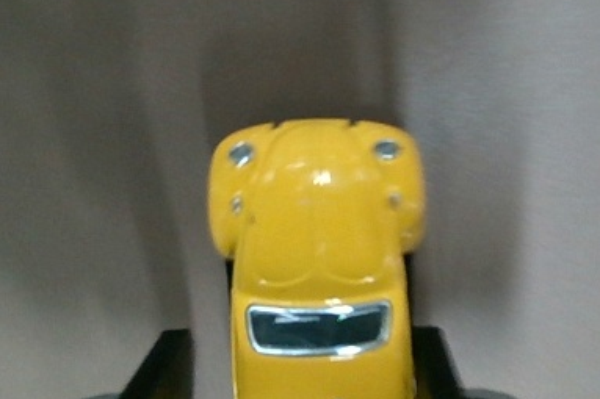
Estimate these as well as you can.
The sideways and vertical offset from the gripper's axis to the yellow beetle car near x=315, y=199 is 0.5 cm right and 5.1 cm up.
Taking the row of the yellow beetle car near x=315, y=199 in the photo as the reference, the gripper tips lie below it.
